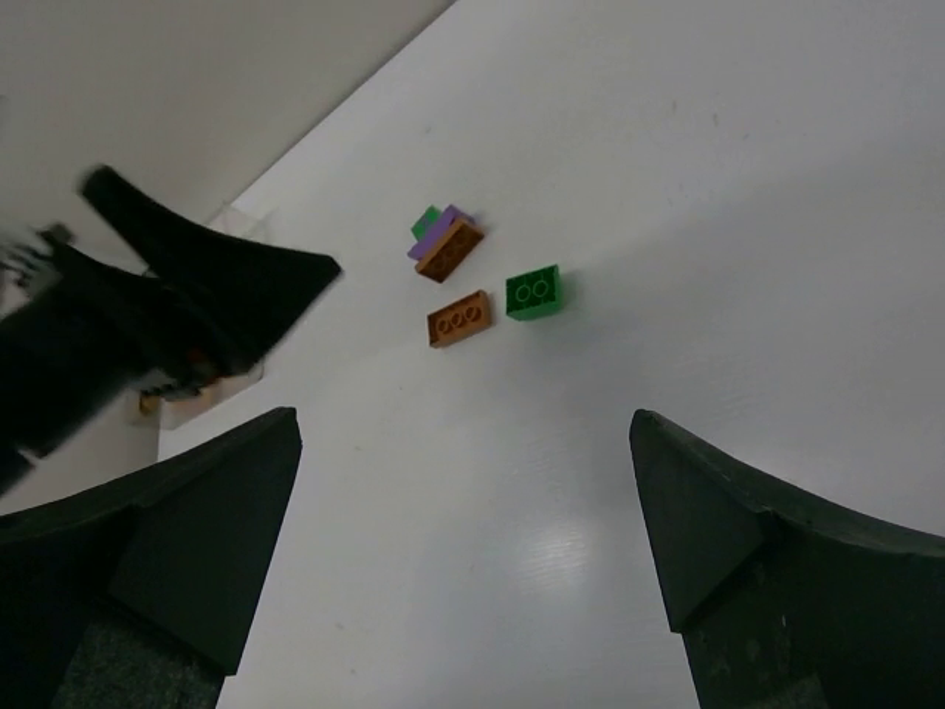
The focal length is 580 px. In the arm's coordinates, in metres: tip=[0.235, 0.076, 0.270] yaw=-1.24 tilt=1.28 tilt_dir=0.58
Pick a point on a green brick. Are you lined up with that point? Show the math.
Green brick: pixel (533, 294)
Going straight down, the gripper lands at: (758, 490)
Offset right in the image ~ -0.139 m
Offset up in the image ~ 0.155 m
Image right, in the arm's axes = (cos(yaw), sin(yaw)) = (cos(-1.24), sin(-1.24)) = (0.325, -0.946)
Image up, in the arm's axes = (-sin(yaw), cos(yaw)) = (0.946, 0.325)
Move = offset right * image right + offset up * image up = -0.139 * (0.325, -0.946) + 0.155 * (0.946, 0.325) = (0.101, 0.182) m
Target = tip + move = (0.235, 0.076) + (0.101, 0.182) = (0.336, 0.258) m
Distance to move = sqrt(0.101**2 + 0.182**2) = 0.208 m
Lined up (within 0.02 m)? 0.208 >= 0.02, so no
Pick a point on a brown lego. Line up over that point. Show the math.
Brown lego: pixel (464, 318)
Going straight down, the gripper lands at: (758, 490)
Offset right in the image ~ -0.218 m
Offset up in the image ~ 0.156 m
Image right, in the arm's axes = (cos(yaw), sin(yaw)) = (cos(-1.24), sin(-1.24)) = (0.325, -0.946)
Image up, in the arm's axes = (-sin(yaw), cos(yaw)) = (0.946, 0.325)
Move = offset right * image right + offset up * image up = -0.218 * (0.325, -0.946) + 0.156 * (0.946, 0.325) = (0.077, 0.257) m
Target = tip + move = (0.235, 0.076) + (0.077, 0.257) = (0.312, 0.333) m
Distance to move = sqrt(0.077**2 + 0.257**2) = 0.268 m
Lined up before moving (within 0.02 m)? 0.268 >= 0.02, so no
